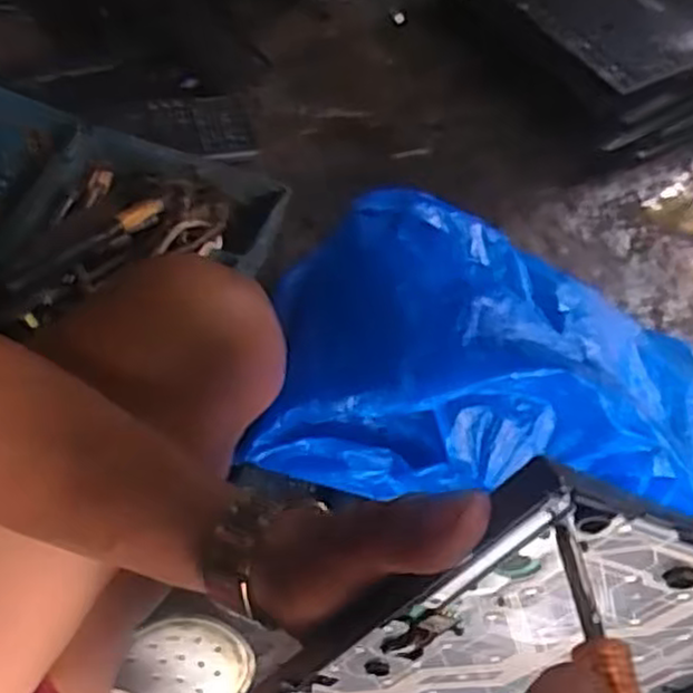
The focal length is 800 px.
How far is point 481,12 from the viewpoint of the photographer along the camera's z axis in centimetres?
127.3

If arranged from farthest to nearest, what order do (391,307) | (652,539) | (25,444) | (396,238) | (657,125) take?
(657,125), (396,238), (391,307), (25,444), (652,539)

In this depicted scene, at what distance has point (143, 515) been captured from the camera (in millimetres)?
329

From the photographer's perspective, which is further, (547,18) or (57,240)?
(547,18)

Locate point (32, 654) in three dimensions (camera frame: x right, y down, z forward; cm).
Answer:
(-20.0, 19.7, 47.7)

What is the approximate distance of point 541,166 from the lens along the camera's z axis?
3.932ft

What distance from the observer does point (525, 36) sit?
1233 millimetres

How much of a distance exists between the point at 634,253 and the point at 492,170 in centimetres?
23.0

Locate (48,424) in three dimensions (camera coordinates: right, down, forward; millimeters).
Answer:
(-138, 36, 356)

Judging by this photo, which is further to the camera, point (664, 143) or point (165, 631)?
point (664, 143)

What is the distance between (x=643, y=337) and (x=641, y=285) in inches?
4.16

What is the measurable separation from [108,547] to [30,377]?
0.093 m

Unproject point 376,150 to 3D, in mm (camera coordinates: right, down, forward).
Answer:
(40, -296, 1270)

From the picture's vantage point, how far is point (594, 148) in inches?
46.23

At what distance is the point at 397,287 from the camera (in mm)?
830

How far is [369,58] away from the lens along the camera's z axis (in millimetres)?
1337

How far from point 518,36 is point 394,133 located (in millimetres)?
216

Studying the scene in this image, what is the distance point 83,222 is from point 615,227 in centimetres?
72.3

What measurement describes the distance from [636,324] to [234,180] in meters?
0.556

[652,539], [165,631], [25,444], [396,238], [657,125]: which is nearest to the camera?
[652,539]

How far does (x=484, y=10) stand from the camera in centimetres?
127.0

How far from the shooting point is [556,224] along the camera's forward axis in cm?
116.7

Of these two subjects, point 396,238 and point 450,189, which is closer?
point 396,238
